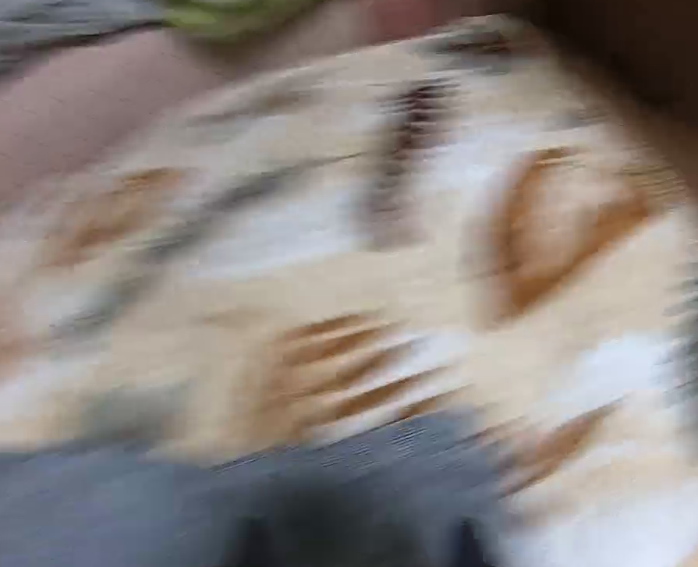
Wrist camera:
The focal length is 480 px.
In the depth comparison of pixel (336,233) and pixel (647,298), the closer one is pixel (647,298).
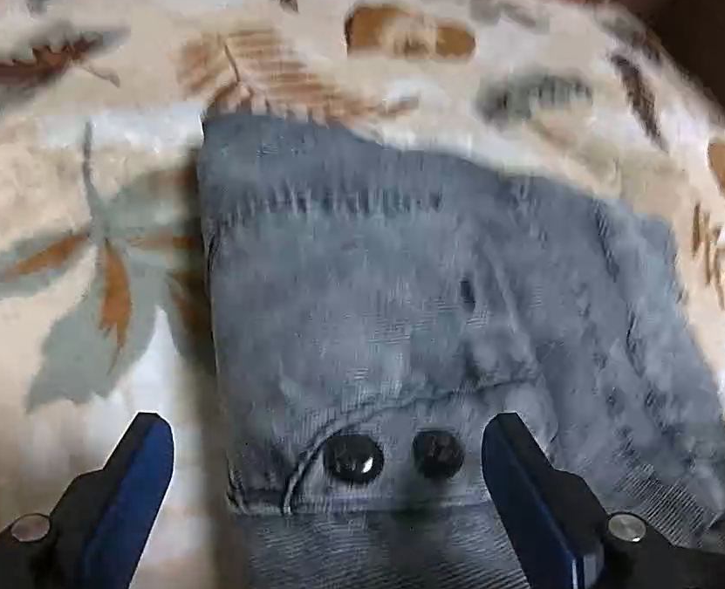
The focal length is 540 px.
In the depth comparison of pixel (472,46) and pixel (656,550), the closer one is pixel (656,550).
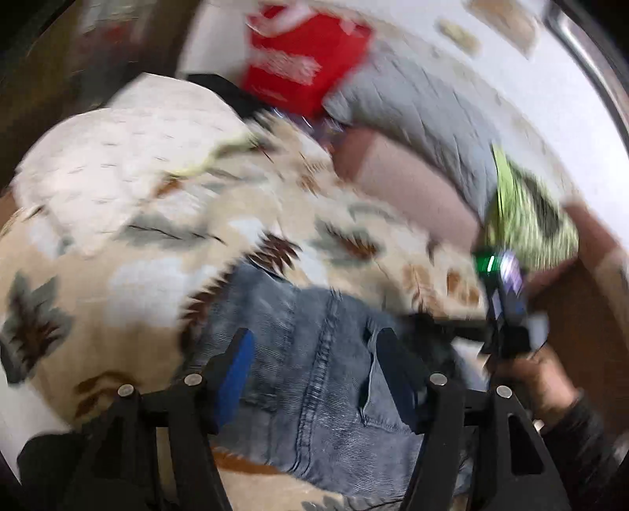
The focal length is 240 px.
In the depth comparison of pixel (461,292) and pixel (468,263), the closer one is pixel (461,292).
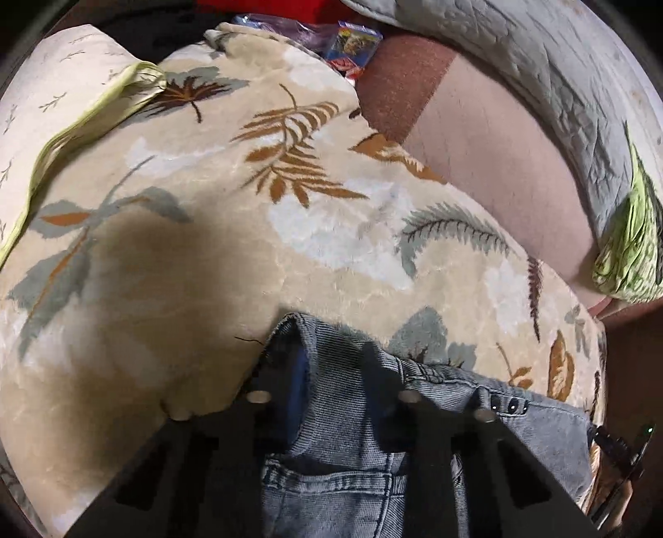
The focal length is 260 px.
In the depth comparison of pixel (226,423) and pixel (365,84), the closer one is pixel (226,423).
